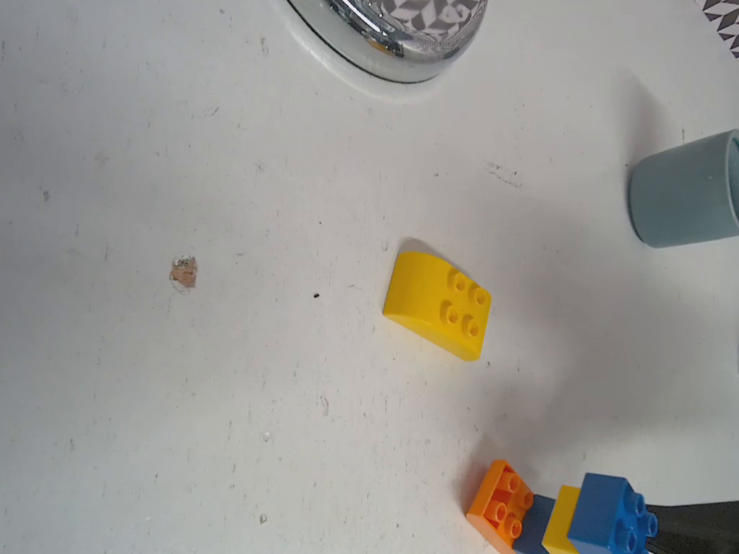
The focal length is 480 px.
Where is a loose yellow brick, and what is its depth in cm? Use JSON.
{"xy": [436, 308], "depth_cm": 24.1}
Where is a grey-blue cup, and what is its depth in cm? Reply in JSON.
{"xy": [692, 200], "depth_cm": 38.2}
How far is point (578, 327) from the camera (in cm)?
35.9
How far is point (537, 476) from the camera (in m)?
0.315
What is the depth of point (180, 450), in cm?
17.8
